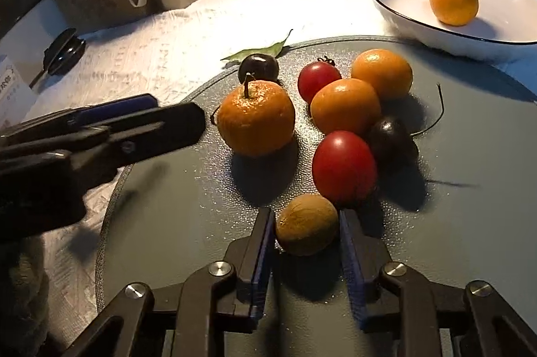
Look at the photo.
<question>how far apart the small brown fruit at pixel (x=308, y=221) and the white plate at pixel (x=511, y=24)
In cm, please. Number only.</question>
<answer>25.1</answer>
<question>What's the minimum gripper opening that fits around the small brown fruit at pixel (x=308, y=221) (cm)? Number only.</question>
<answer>2.7</answer>
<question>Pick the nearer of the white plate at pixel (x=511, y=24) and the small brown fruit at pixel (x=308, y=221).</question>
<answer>small brown fruit</answer>
